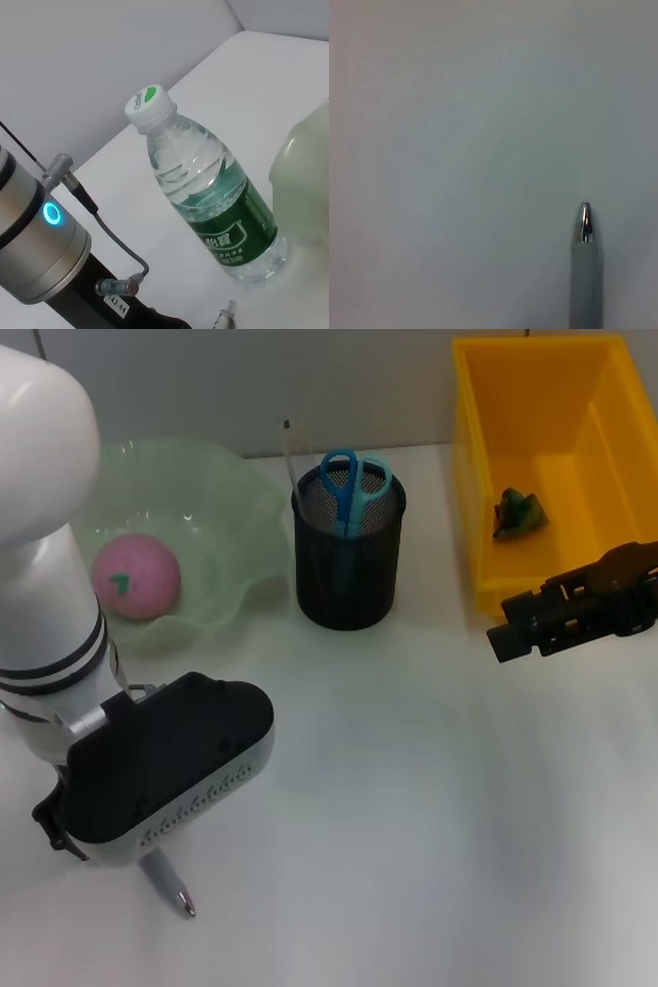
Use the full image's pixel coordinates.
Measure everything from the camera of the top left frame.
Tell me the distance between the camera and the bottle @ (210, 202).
442 mm
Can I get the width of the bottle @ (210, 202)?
58 mm
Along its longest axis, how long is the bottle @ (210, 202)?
178 mm
